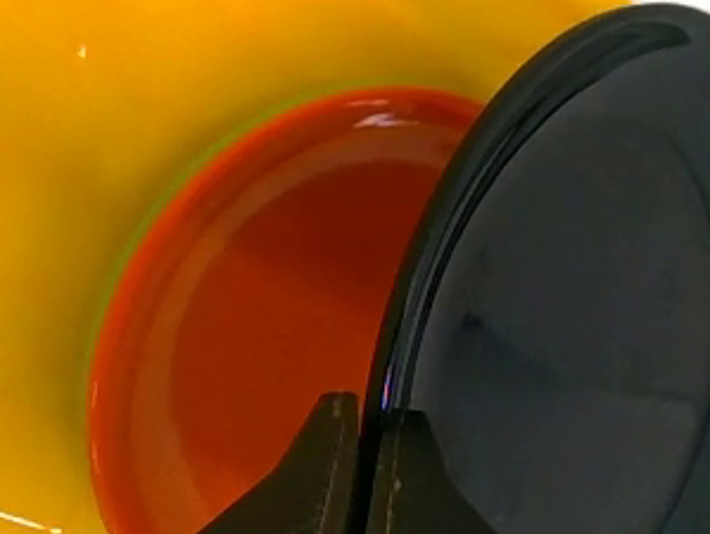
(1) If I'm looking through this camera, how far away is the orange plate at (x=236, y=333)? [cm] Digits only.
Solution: 22.3
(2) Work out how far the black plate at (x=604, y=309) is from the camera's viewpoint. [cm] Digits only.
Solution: 18.7
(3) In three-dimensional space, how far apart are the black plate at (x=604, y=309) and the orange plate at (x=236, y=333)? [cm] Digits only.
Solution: 8.7
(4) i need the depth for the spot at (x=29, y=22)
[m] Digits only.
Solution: 0.199
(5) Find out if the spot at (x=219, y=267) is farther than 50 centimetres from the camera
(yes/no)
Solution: No.
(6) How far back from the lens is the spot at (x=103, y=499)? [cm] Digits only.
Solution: 20.7
